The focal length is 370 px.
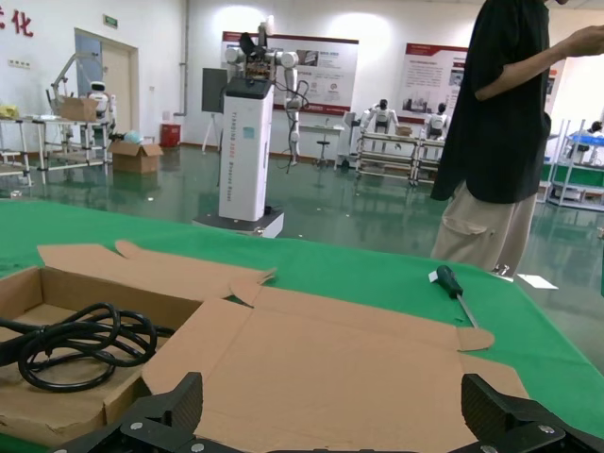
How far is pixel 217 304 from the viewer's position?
0.41 m

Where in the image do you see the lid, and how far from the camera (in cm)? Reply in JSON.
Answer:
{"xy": [330, 369], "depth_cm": 35.5}

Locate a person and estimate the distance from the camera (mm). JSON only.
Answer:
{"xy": [510, 142], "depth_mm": 1171}

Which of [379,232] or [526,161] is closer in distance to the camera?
[526,161]

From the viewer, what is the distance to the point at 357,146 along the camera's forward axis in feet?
20.18

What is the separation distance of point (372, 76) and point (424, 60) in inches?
33.19

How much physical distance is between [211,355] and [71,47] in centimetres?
608.1

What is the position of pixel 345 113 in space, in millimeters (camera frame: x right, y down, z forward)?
(686, -1887, 6062)

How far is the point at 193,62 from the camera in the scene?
21.125ft

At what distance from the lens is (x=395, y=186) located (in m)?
5.59

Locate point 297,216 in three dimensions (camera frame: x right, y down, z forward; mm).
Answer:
(-63, -121, 3687)

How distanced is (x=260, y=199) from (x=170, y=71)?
197.33 inches

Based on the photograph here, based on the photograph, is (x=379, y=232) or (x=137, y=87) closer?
(x=379, y=232)

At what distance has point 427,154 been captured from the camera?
5817mm

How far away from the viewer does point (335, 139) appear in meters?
6.25

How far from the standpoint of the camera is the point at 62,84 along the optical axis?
4.92m

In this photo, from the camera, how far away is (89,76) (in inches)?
207.00

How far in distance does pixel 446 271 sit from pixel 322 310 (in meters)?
0.33

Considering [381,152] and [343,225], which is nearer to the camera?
[343,225]
